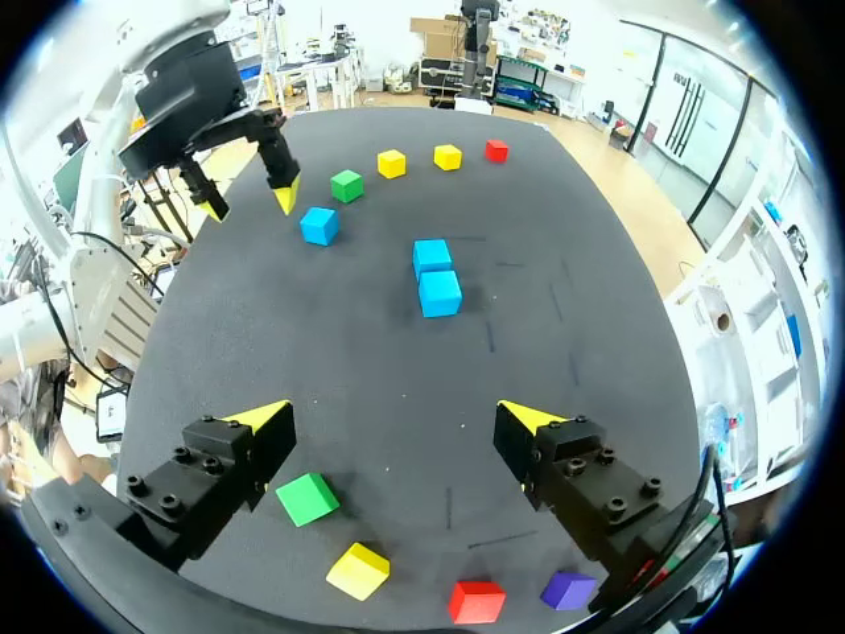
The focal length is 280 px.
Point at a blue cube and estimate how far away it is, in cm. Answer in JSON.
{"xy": [441, 296], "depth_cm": 23.1}
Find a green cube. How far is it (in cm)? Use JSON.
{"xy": [306, 498], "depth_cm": 14.2}
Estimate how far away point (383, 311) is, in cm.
25.5
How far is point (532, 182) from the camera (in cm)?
39.0
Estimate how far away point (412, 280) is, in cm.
27.5
